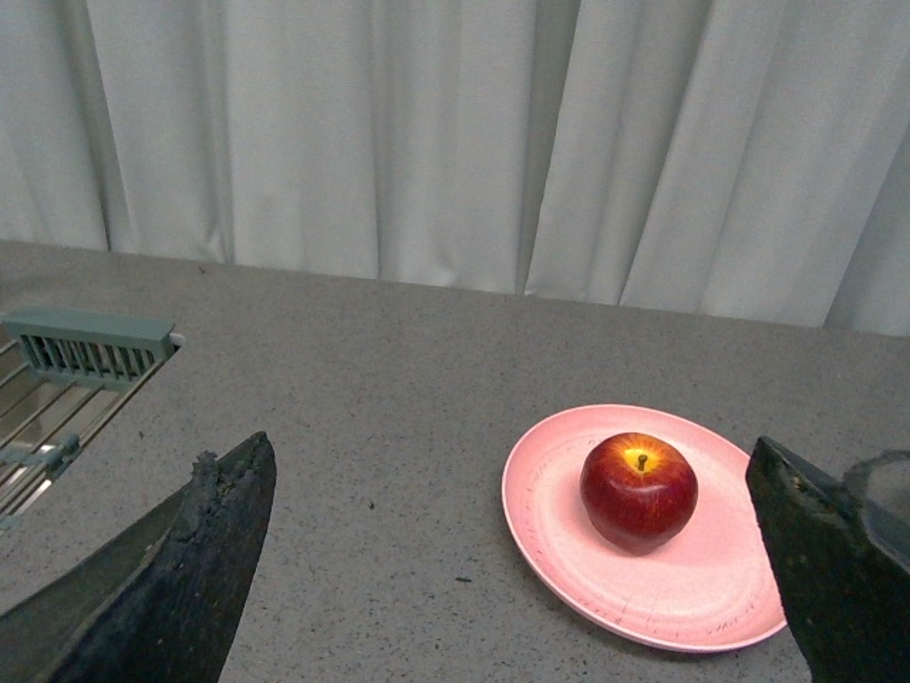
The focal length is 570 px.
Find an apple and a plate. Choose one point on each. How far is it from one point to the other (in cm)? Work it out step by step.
Apple: pixel (640, 484), depth ≈ 38.7 cm
Plate: pixel (700, 594), depth ≈ 39.6 cm
Gap in the image plane ≈ 9.2 cm
Depth gap = 39.6 - 38.7 = 0.9 cm
Total distance = √(gap in the image plane² + depth gap²) = √(9.2² + 0.9²) = 9.2 cm
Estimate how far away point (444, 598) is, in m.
0.387
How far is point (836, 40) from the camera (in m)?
0.565
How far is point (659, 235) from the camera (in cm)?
68.5
